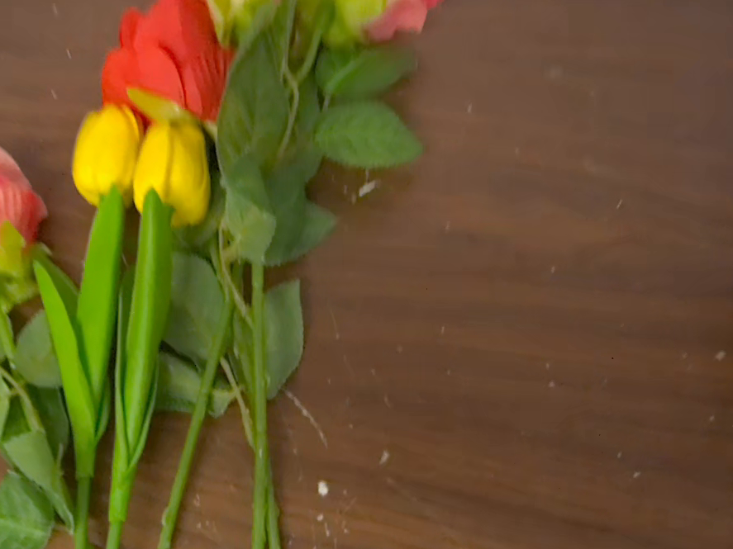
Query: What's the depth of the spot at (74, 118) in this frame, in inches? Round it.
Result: About 12 in
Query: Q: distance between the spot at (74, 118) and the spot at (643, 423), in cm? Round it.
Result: About 31 cm
